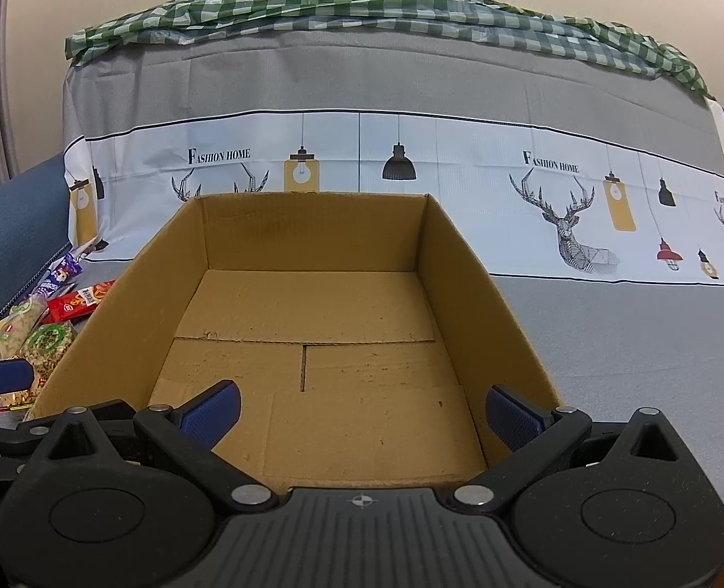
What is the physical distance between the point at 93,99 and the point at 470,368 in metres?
0.788

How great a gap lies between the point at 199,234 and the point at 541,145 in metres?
0.612

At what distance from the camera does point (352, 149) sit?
61.7 centimetres

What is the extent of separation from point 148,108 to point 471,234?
2.072 feet

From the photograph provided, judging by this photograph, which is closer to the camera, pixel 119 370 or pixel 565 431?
pixel 565 431

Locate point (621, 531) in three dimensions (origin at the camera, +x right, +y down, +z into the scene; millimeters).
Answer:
(40, 37, 39)

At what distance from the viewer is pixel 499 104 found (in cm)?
61.3

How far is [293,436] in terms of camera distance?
0.271 meters

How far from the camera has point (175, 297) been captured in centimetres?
35.9

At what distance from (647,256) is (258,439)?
717 mm

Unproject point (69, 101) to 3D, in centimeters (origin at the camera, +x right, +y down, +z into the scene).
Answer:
(-55.6, -36.8, 48.4)

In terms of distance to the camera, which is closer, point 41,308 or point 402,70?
point 41,308

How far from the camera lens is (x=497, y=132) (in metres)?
0.620

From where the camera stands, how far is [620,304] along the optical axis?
1.552 ft

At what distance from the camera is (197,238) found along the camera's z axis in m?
0.414

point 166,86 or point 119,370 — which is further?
point 166,86

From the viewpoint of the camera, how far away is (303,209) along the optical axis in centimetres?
41.7

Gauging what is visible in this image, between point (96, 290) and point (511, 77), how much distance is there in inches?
31.31

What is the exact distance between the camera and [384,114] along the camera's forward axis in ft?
1.995

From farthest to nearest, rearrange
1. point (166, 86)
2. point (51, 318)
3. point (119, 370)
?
point (166, 86), point (51, 318), point (119, 370)

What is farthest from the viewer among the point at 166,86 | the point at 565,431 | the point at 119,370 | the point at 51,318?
the point at 166,86

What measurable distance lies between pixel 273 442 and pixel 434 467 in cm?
12.1

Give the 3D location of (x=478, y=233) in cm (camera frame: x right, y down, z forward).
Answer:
(19.3, -10.1, 60.0)
